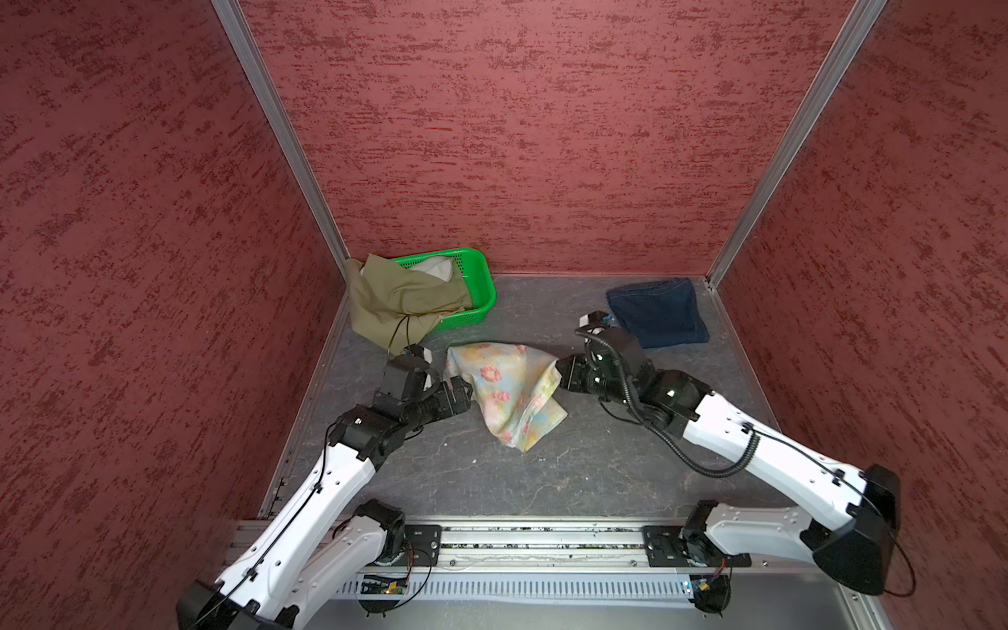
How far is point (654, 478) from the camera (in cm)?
84.6
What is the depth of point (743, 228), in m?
1.103
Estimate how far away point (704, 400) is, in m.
0.507
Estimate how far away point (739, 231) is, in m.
1.114
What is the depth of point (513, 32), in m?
0.748
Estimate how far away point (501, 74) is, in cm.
80.7
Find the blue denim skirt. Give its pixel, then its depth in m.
(651, 313), 1.125 m
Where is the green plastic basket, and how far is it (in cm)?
(476, 272), 118.6 cm
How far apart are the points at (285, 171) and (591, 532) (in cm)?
108.7
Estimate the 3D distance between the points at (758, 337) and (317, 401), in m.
1.197
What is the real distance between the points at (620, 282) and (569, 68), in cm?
64.3
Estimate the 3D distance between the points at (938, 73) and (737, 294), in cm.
63.9
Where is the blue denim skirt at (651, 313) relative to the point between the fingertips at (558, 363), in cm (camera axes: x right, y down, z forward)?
31.7, -9.7, 37.1
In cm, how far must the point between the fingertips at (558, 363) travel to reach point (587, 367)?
10.9
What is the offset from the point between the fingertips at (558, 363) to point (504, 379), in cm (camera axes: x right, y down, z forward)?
-11.1, 5.8, 14.2
